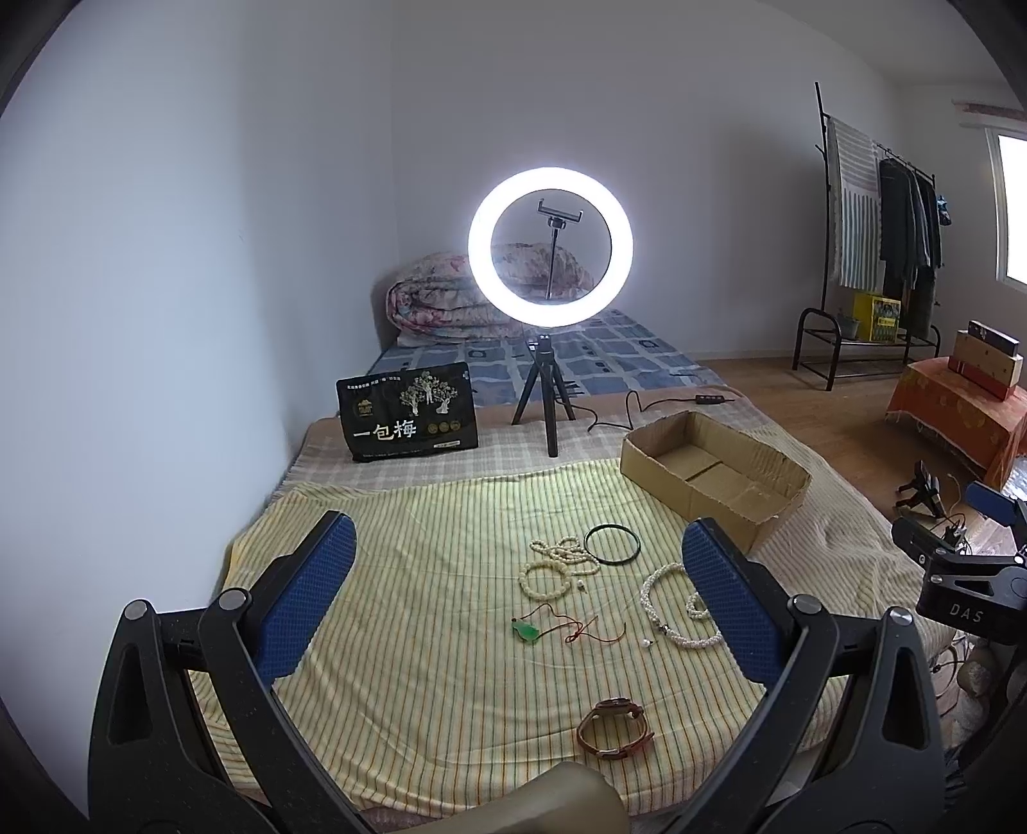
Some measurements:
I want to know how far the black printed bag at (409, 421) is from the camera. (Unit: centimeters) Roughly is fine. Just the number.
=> 66
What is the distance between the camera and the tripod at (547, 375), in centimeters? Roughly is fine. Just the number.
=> 67
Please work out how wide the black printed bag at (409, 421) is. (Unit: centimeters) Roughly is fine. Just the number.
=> 15
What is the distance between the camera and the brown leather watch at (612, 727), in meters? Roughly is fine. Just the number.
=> 0.25
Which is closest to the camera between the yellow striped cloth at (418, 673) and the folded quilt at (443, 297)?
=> yellow striped cloth
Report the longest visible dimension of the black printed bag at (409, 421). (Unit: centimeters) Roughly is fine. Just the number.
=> 24
